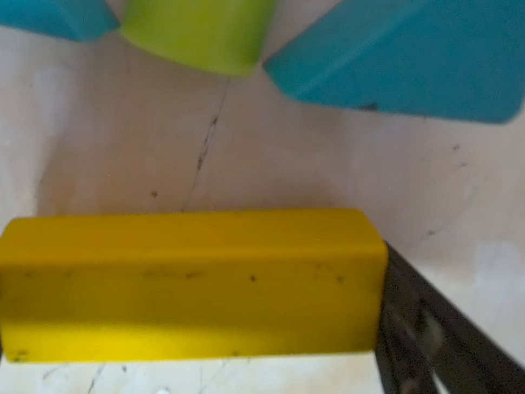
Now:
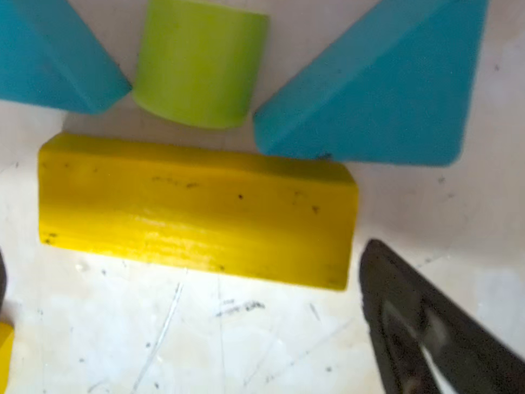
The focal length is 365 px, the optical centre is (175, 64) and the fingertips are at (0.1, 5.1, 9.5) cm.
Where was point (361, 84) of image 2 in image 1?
[416, 22]
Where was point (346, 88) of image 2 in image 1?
[398, 25]
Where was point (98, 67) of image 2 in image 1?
out of view
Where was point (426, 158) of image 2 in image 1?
[483, 113]
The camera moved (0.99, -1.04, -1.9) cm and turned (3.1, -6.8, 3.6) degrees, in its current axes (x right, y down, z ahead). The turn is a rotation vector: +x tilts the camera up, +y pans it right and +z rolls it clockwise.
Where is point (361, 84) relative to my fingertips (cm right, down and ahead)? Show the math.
Match in image 1: (416, 22)
Lens distortion: small
Corrected for the turn = (416, 22) rotated by (-3.1, 6.8, -3.6) degrees = (479, 21)
Parallax in x = 479 - 361 = 118 px
Pixels from centre = 479 - 175 = 304 px
Depth = (focal length * move right - pixels from centre * move ahead) / parallax = (365 * 0.99 - 304 * (-1.9)) / 118 = (361.35 - (-577.6)) / 118 = 938.95 / 118 = 8.0 cm
Right of the camera = (x - centre x) * depth / focal length = (361 - 175) * 8.0 / 365 = 4.1 cm
Down from the camera = (y - centre y) * depth / focal length = (84 - 64) * 8.0 / 365 = 0.4 cm
Offset = (right, down, depth) - fingertips = (4.1, 0.4, 8.0) - (0.1, 5.1, 9.5) = (4.0, -4.7, -1.5) cm
Between the fingers? no
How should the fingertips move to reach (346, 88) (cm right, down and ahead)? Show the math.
Match in image 1: (398, 25)
Lens distortion: small
Corrected for the turn = (398, 25) rotated by (-3.1, 6.8, -3.6) degrees = (458, 26)
Parallax in x = 458 - 346 = 112 px
Pixels from centre = 458 - 175 = 283 px
Depth = (focal length * move right - pixels from centre * move ahead) / parallax = (365 * 0.99 - 283 * (-1.9)) / 112 = (361.35 - (-537.7)) / 112 = 899.05 / 112 = 8.0 cm
Right of the camera = (x - centre x) * depth / focal length = (346 - 175) * 8.0 / 365 = 3.7 cm
Down from the camera = (y - centre y) * depth / focal length = (88 - 64) * 8.0 / 365 = 0.5 cm
Offset = (right, down, depth) - fingertips = (3.7, 0.5, 8.0) - (0.1, 5.1, 9.5) = (3.6, -4.6, -1.5) cm
Between the fingers? no
